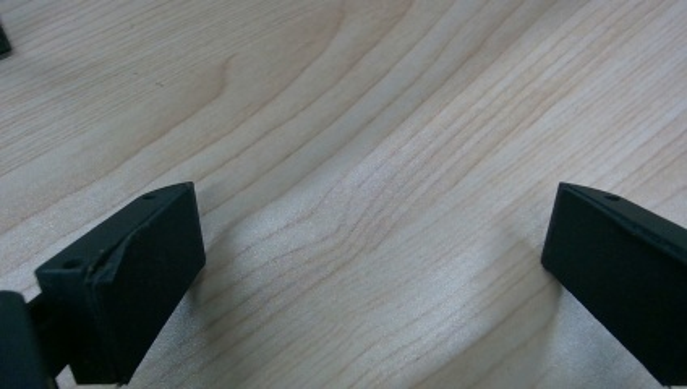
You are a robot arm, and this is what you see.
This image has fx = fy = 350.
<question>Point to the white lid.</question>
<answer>I can't see the white lid here.</answer>
<question>Quick one: depth of point column 433, row 54, in cm? Answer in a sentence.</question>
<answer>The distance from the camera to point column 433, row 54 comes out to 17.8 cm.</answer>
<question>What's the camera depth reading for point column 423, row 329, in cm? Use a full sentence.</question>
<answer>In camera coordinates, point column 423, row 329 has a depth of 12.4 cm.</answer>
<question>So how far away from us is the light wooden table at column 365, row 122 in this picture, in cm? Use a full sentence.</question>
<answer>In camera coordinates, the light wooden table at column 365, row 122 has a depth of 16.0 cm.</answer>
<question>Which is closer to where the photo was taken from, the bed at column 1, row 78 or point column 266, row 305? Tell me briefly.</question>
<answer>I can't spot any bed.</answer>
